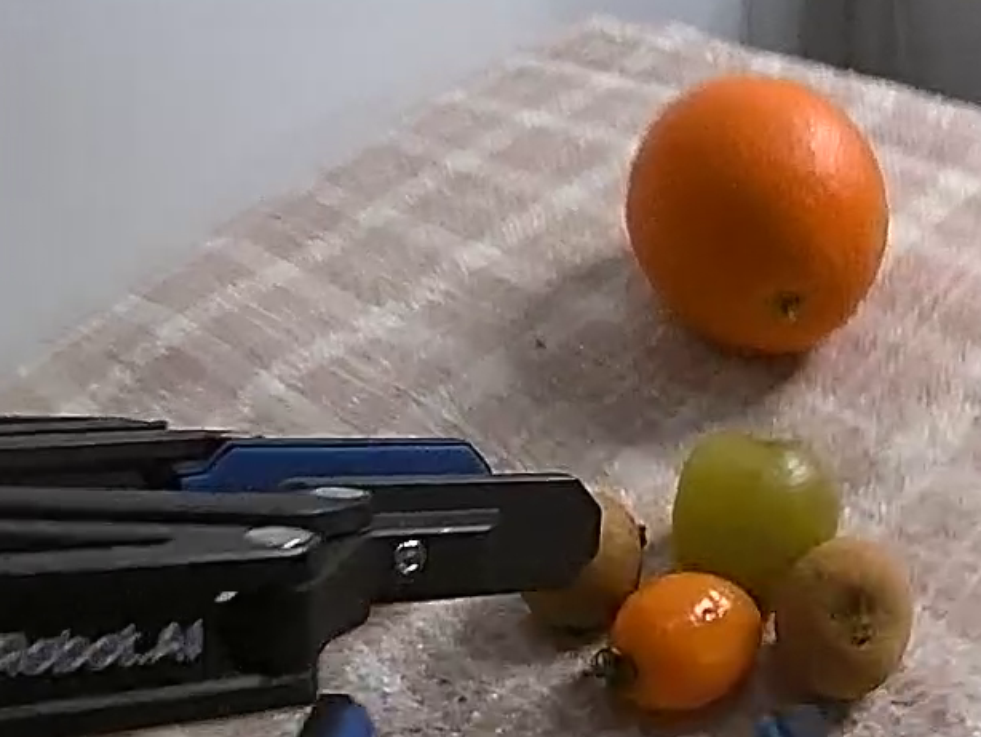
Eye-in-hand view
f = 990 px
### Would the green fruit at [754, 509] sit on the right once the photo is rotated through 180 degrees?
No

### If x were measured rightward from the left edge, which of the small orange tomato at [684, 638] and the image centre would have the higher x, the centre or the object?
The object

